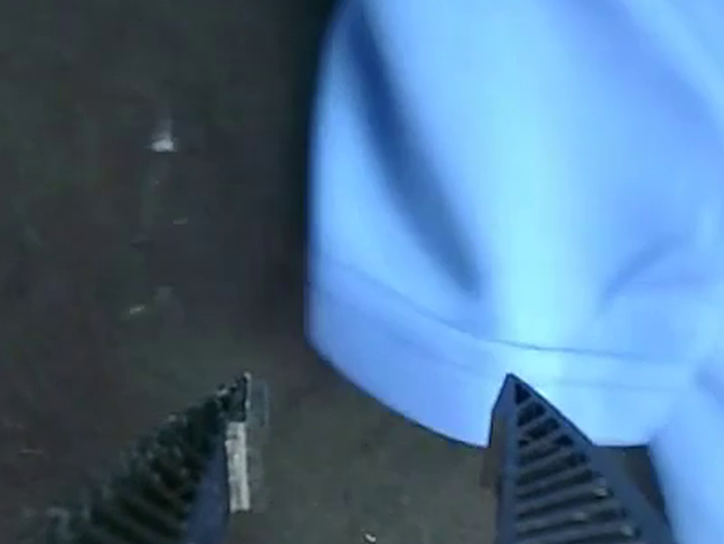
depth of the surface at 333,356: 18.4 centimeters
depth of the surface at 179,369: 18.5 centimeters
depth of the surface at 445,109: 16.2 centimeters
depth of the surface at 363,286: 17.7 centimeters
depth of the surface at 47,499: 19.2 centimeters
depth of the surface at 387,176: 17.1 centimeters
